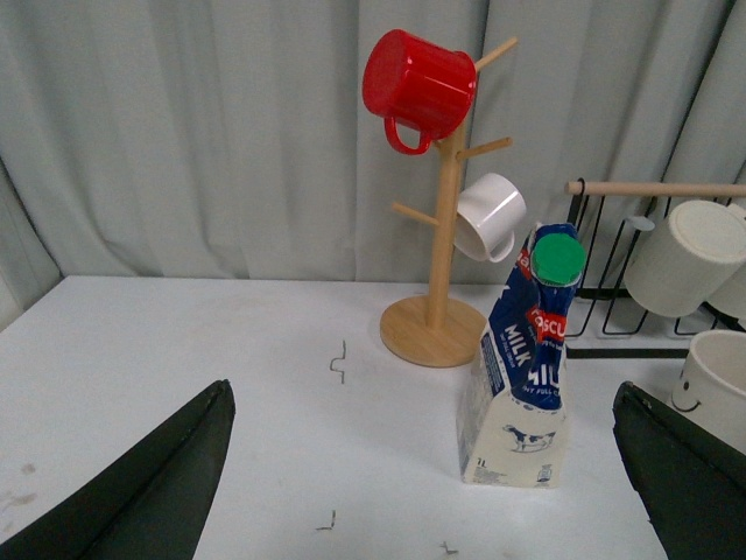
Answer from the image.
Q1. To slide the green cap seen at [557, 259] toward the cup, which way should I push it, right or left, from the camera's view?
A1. left

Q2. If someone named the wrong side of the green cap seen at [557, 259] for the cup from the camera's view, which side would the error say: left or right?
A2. right

